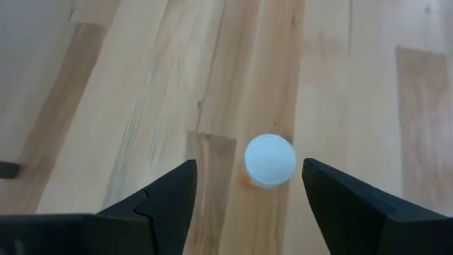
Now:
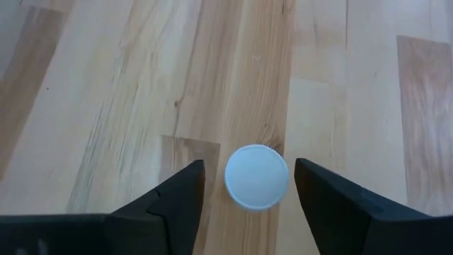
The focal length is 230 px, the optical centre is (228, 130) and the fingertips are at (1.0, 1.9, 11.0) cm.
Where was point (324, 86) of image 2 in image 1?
[328, 90]
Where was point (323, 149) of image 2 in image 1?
[327, 148]
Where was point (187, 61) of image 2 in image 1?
[208, 67]
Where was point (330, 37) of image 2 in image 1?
[334, 46]
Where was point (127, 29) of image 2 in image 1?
[157, 40]
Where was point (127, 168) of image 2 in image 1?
[156, 159]
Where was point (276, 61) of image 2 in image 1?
[286, 67]
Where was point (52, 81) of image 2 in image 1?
[93, 86]
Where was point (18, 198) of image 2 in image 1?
[67, 184]
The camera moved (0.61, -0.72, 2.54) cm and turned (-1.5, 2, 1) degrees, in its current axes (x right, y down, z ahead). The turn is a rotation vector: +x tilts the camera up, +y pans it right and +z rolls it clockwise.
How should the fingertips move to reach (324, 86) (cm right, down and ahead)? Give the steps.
In image 1: (328, 90)
Lens distortion: small
Without the rotation = (328, 90) rotated by (1.5, -2, -1) degrees = (318, 83)
Disparity in x = 318 - 324 = -6 px, too small to triangulate
Estimated depth ≈ 18.4 cm
Right of the camera = (x - centre x) * depth / focal length = (324 - 228) * 18.4 / 230 = 7.7 cm
Down from the camera = (y - centre y) * depth / focal length = (86 - 130) * 18.4 / 230 = -3.5 cm
From the fingertips = (right, down, depth) - fingertips = (7.7, -3.5, 18.4) - (1.0, 1.9, 11.0) = (6.7, -5.4, 7.4) cm
If I closed now, would that point be between the fingertips? no
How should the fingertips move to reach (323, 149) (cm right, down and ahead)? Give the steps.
In image 1: (327, 148)
Lens distortion: small
Without the rotation = (327, 148) rotated by (1.5, -2, -1) degrees = (318, 140)
Disparity in y = 140 - 149 = -9 px, too small to triangulate
Estimated depth ≈ 16.9 cm
Right of the camera = (x - centre x) * depth / focal length = (323 - 228) * 16.9 / 230 = 7.0 cm
Down from the camera = (y - centre y) * depth / focal length = (149 - 130) * 16.9 / 230 = 1.4 cm
From the fingertips = (right, down, depth) - fingertips = (7.0, 1.4, 16.9) - (1.0, 1.9, 11.0) = (6.0, -0.5, 5.9) cm
If I closed now, would that point be between the fingertips? no
